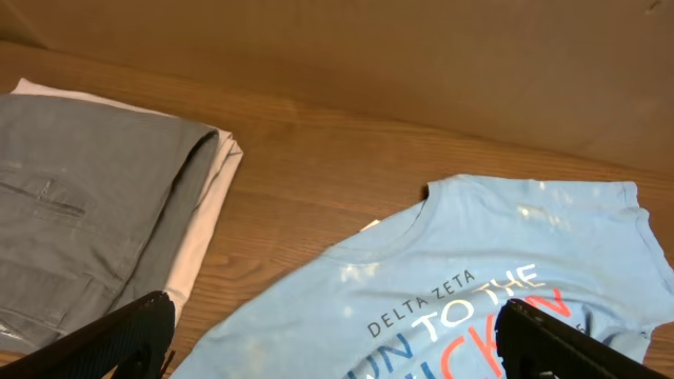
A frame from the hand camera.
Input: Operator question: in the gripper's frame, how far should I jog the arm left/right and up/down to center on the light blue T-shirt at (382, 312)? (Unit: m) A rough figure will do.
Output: right 0.05 meters and down 0.23 meters
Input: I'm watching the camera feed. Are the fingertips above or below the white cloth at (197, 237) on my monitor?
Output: below
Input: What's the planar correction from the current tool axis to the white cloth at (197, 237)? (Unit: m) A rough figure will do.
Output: left 0.16 meters and down 0.15 meters
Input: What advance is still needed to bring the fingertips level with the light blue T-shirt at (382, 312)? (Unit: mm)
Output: 222 millimeters
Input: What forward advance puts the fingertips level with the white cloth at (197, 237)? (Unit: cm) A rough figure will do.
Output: 26 centimeters
